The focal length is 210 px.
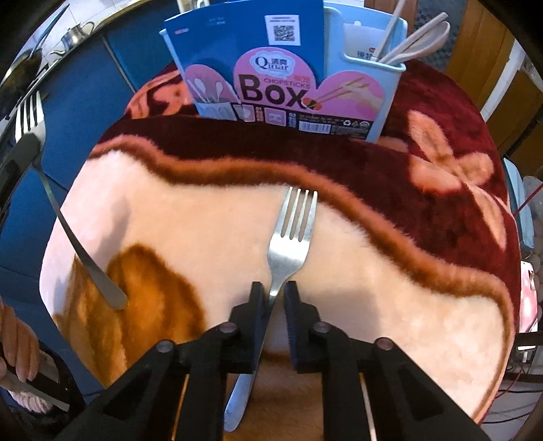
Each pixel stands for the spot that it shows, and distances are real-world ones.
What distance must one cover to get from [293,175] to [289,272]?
6.9cm

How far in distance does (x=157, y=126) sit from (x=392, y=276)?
0.870 feet

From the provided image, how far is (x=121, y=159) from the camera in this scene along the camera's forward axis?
0.180 meters

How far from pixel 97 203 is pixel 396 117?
33.9cm

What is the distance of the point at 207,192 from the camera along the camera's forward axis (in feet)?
0.488

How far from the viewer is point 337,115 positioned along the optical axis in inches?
5.36

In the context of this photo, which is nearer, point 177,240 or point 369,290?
point 369,290

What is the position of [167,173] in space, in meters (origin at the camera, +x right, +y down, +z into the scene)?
(-0.091, -0.054, 0.161)

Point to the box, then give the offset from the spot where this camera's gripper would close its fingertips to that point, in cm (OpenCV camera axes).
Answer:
(281, 75), offset (0.6, -14.6, -1.8)

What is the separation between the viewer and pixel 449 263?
11.1cm

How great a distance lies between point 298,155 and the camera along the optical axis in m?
0.151

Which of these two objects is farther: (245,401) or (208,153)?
(208,153)

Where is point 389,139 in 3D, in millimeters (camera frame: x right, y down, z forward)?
(121, -99, 173)

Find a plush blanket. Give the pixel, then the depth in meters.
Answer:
(442, 210), 0.124 meters

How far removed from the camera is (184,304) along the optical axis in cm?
12.4

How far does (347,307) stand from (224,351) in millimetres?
77

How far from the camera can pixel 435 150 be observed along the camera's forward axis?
0.528 ft

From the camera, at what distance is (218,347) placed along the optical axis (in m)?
0.067

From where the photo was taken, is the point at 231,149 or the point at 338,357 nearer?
the point at 338,357
